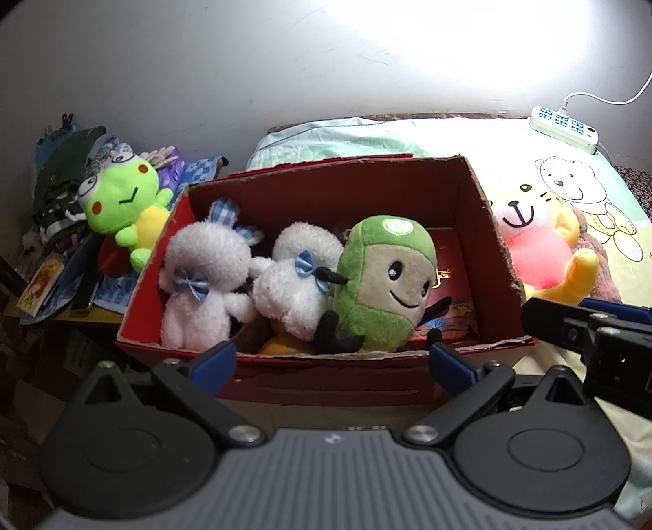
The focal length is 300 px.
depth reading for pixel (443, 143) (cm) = 49.3
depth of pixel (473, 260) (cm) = 25.8
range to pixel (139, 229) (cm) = 39.5
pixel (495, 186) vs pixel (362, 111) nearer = pixel (495, 186)
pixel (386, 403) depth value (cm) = 24.2
